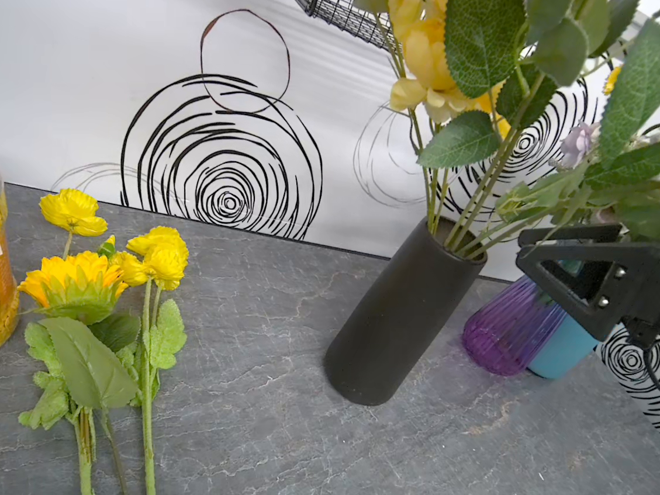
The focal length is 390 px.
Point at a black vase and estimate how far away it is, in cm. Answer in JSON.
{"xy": [402, 312], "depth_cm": 38.1}
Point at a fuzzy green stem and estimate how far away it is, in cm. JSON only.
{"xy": [149, 439], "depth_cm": 35.3}
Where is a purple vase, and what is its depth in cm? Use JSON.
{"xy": [511, 327], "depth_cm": 57.6}
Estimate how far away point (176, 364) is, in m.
0.429
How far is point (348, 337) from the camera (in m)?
0.439
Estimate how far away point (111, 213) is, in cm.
54.7
